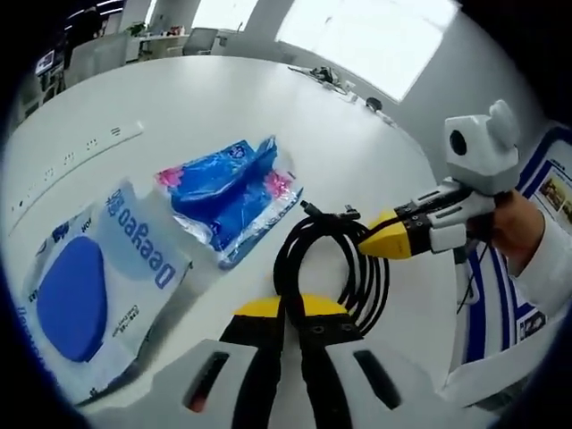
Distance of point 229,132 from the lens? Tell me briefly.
Approximately 242 mm.

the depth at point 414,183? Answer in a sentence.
I'd say 453 mm.

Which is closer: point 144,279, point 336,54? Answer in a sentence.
Pretty sure it's point 144,279.

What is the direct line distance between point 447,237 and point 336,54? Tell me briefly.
About 2305 mm.

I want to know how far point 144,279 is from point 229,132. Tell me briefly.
Close to 223 mm.

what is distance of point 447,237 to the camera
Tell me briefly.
Estimated at 102 mm.

